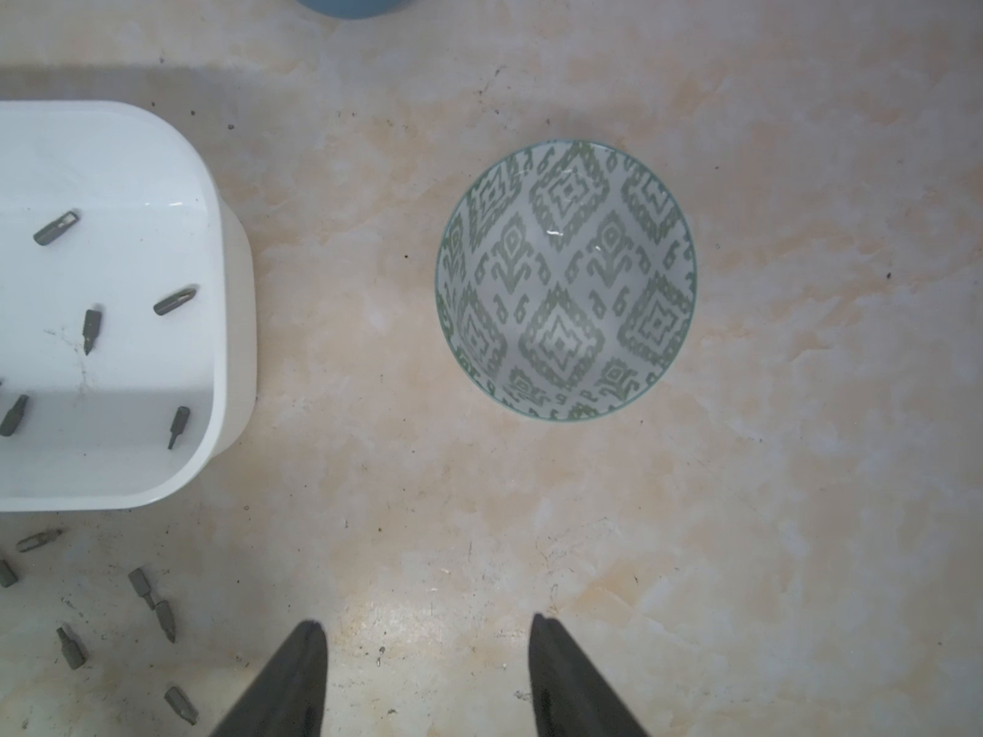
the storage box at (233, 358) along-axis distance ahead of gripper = 11.2cm
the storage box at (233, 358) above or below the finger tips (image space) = above
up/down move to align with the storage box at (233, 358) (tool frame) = up 1.3cm
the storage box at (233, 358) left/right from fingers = left 9.2cm
